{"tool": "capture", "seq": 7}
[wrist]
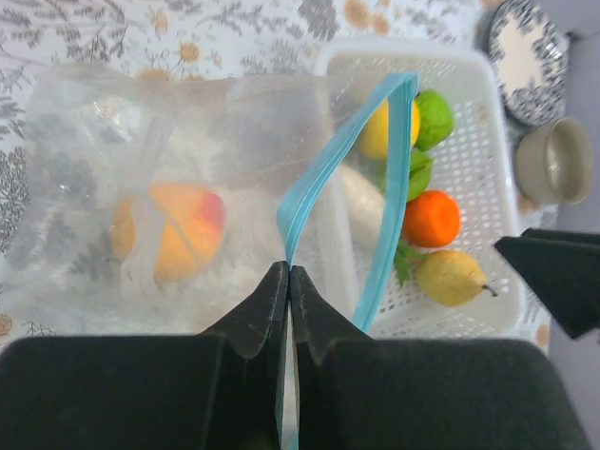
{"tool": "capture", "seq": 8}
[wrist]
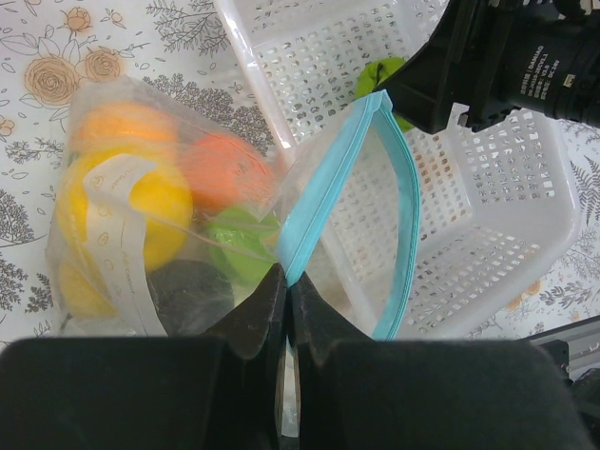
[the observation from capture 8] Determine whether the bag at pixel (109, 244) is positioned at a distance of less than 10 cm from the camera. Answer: no
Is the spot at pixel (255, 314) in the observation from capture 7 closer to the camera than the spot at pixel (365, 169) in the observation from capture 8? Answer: yes
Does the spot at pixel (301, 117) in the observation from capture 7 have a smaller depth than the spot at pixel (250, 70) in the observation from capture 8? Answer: no
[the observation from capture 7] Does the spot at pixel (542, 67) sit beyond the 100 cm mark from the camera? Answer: no
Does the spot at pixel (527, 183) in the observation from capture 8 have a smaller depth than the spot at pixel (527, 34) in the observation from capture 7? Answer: yes
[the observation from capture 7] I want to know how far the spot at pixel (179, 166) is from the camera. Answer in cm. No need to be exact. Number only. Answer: 37
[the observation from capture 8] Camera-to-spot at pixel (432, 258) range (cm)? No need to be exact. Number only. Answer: 42
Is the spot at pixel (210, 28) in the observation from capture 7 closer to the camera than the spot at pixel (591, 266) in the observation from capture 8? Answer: yes
